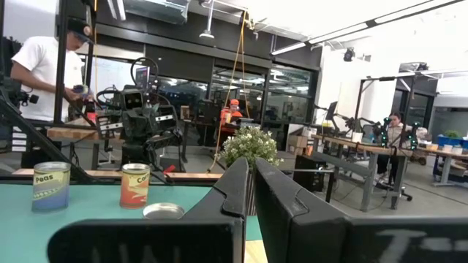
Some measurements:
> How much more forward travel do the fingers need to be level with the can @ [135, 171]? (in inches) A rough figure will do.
13 in.
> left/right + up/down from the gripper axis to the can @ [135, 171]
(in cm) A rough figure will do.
Left: 21 cm / down: 19 cm.
